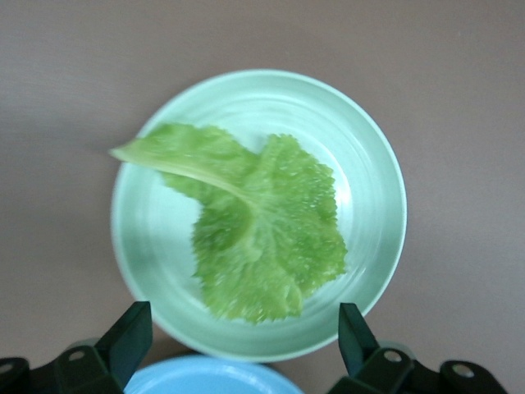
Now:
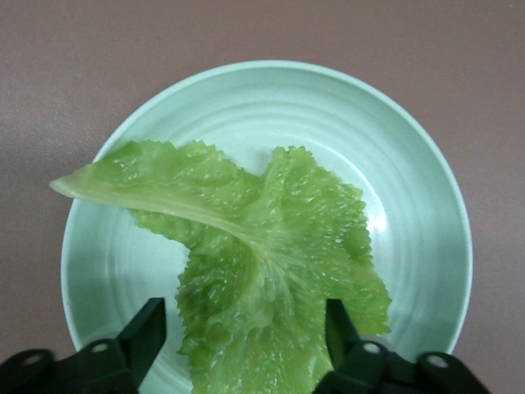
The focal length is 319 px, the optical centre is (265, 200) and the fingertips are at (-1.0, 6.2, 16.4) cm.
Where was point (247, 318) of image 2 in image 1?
[242, 255]
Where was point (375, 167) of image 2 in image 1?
[344, 153]
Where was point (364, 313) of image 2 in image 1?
[327, 260]
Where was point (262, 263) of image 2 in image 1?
[255, 217]
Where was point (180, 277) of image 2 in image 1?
[194, 225]
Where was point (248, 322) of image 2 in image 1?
[243, 257]
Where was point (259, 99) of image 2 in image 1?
[261, 96]
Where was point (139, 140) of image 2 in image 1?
[171, 123]
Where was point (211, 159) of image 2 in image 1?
[222, 140]
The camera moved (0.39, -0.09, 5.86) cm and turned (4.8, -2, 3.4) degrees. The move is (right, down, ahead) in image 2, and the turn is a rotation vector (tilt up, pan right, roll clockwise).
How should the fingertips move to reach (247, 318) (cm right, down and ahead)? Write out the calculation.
Match in image 1: (242, 255)
Lens distortion: small
With the camera's turn undone = (242, 255) rotated by (-4.8, 2, -3.4) degrees = (257, 284)
Disparity in y = 284 - 318 = -34 px
Pixels from centre = 284 - 200 = 84 px
Depth = (focal length * move down - pixels from centre * move ahead) / disparity = (319 * (-0.09) - 84 * 5.86) / (-34) = (-28.71 - 492.24) / (-34) = -520.95 / (-34) = 15.3 cm
Right of the camera = (x - centre x) * depth / focal length = (247 - 265) * 15.3 / 319 = -0.9 cm
Down from the camera = (y - centre y) * depth / focal length = (318 - 200) * 15.3 / 319 = 5.7 cm
From the fingertips = (right, down, depth) - fingertips = (-0.9, 5.7, 15.3) - (-1.0, 6.2, 16.4) = (0.1, -0.5, -1.1) cm
Between the fingers? yes
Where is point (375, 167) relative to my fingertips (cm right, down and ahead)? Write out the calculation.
Match in image 1: (344, 153)
Lens distortion: small
With the camera's turn undone = (344, 153) rotated by (-4.8, 2, -3.4) degrees = (353, 175)
Disparity in x = 353 - 375 = -22 px
Pixels from centre = 353 - 265 = 88 px
Depth = (focal length * move right - pixels from centre * move ahead) / disparity = (319 * 0.39 - 88 * 5.86) / (-22) = (124.41 - 515.68) / (-22) = -391.27 / (-22) = 17.8 cm
Right of the camera = (x - centre x) * depth / focal length = (375 - 265) * 17.8 / 319 = 6.1 cm
Down from the camera = (y - centre y) * depth / focal length = (167 - 200) * 17.8 / 319 = -1.8 cm
From the fingertips = (right, down, depth) - fingertips = (6.1, -1.8, 17.8) - (-1.0, 6.2, 16.4) = (7.1, -8.0, 1.4) cm
Between the fingers? no
